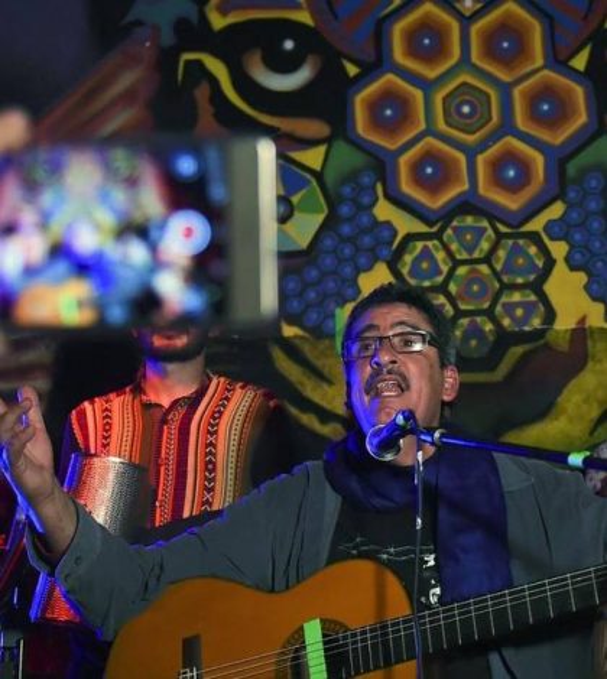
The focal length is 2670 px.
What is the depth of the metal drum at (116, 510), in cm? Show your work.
Edges: (118, 457), (72, 623)
True size parallel to the image plane ≈ 26.6 cm
Size in the image = √((118 - 72)² + (623 - 457)²) = 172 px
Distance = focal length × true size / size in the image = 2670 × 26.6 / 172 = 412.9 cm
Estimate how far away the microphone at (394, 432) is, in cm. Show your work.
Edges: (368, 452), (416, 420)
True size parallel to the image plane ≈ 7.8 cm
Size in the image = √((416 - 368)² + (452 - 420)²) = 58 px
Distance = focal length × true size / size in the image = 2670 × 7.8 / 58 = 359.1 cm
